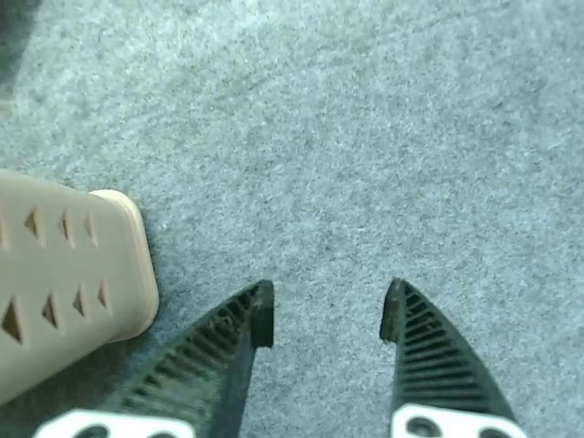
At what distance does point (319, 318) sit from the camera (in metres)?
0.199

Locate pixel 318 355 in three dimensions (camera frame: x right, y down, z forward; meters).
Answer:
(0.008, 0.064, 0.197)

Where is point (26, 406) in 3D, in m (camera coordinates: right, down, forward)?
(-0.130, 0.087, 0.192)

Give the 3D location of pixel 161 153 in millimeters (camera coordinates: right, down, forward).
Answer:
(-71, -34, 209)

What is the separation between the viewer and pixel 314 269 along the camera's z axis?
20.1cm

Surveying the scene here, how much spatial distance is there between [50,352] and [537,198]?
214mm

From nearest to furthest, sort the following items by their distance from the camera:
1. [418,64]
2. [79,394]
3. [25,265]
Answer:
[25,265]
[79,394]
[418,64]

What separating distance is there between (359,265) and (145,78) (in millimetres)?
145

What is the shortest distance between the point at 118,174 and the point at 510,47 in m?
0.214

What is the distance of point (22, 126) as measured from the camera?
0.210m

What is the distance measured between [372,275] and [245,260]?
0.205ft

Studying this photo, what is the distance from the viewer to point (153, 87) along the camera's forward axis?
0.700 ft

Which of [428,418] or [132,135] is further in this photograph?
[132,135]

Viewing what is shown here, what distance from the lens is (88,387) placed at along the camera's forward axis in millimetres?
194

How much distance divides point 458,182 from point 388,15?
9.7 centimetres

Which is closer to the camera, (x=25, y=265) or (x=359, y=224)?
(x=25, y=265)

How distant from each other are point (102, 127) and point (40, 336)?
0.130m

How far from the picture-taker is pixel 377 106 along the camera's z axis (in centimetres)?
21.3

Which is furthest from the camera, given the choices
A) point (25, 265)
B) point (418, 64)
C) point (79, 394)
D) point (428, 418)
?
point (418, 64)

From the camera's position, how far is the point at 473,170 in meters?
0.209

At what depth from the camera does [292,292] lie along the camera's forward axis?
0.200 m

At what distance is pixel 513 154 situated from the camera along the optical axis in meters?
0.210

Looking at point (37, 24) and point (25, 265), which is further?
point (37, 24)
